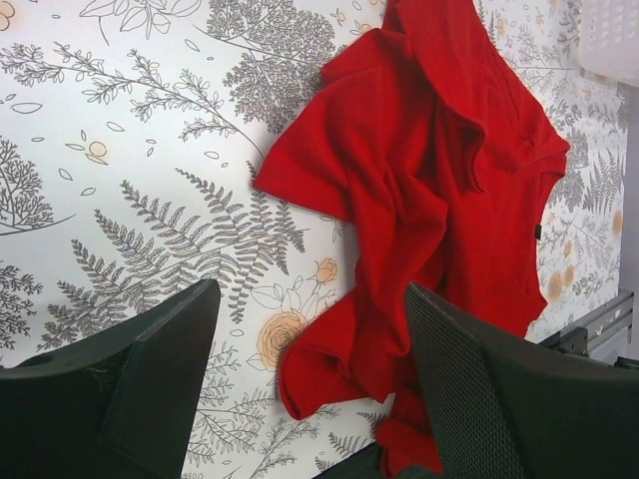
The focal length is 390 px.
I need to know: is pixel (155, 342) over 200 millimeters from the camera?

no

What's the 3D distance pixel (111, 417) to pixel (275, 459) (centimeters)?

Straight line: 22.8 centimeters.

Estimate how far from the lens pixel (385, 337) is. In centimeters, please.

It's 27.0 centimeters away.

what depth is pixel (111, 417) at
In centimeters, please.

Somewhere near 7.4 centimeters.

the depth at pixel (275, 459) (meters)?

The depth is 0.269 meters.

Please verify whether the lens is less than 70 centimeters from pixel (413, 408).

yes

